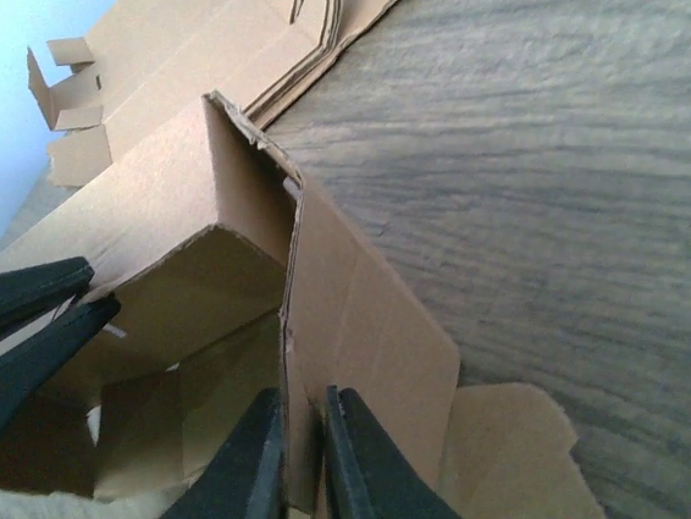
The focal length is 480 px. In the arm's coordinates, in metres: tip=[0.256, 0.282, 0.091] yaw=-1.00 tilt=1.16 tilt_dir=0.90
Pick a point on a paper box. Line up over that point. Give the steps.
Paper box: pixel (164, 239)
Where the gripper would land: (460, 475)
Gap right in the picture: about -0.025 m
Gap up in the picture: about 0.040 m
Picture right, in the arm's axes = (cos(yaw), sin(yaw)) = (cos(-1.00), sin(-1.00)) = (0.540, -0.841)
Picture up, in the arm's axes = (-sin(yaw), cos(yaw)) = (0.841, 0.540)
Move = gap right * picture right + gap up * picture up = -0.025 * (0.540, -0.841) + 0.040 * (0.841, 0.540) = (0.020, 0.043) m
New position = tip + move = (0.256, 0.282) + (0.020, 0.043) = (0.276, 0.325) m
Distance to move = sqrt(0.020^2 + 0.043^2) = 0.047 m
Lined up to begin with (within 0.02 m)? 0.047 >= 0.02, so no
